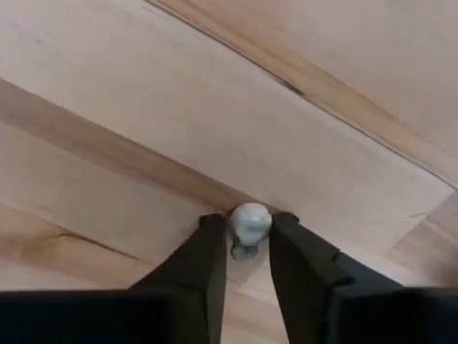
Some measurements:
I'm curious how wide the pale grey trinket at column 249, row 220 is. Reply in plain English.

To fit around the pale grey trinket at column 249, row 220, the fingers should spread 1.1 cm.

Where along the depth axis is the pale grey trinket at column 249, row 220, counting from the camera? Reply in plain English.

The depth of the pale grey trinket at column 249, row 220 is 8.5 cm.

